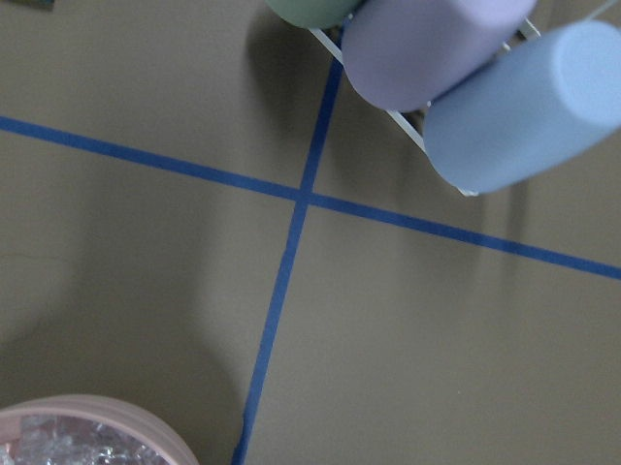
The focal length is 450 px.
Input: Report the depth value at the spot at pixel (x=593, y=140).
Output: about 21.9 cm
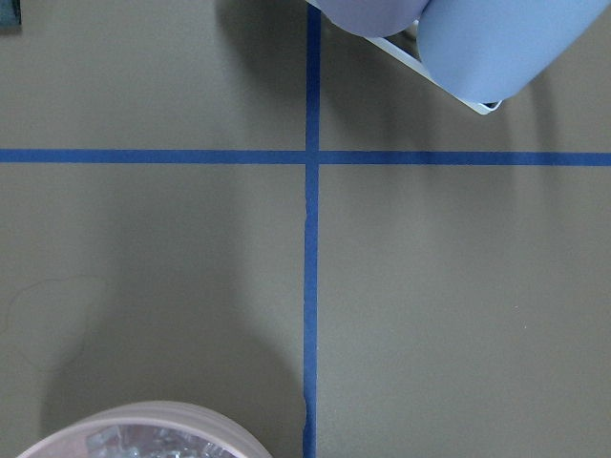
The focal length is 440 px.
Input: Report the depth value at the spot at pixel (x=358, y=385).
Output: about 34.0 cm
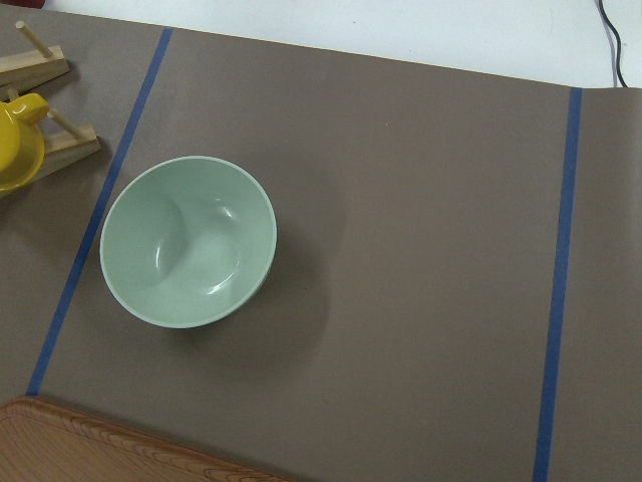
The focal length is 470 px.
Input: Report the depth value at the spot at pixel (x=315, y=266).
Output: about 39.3 cm
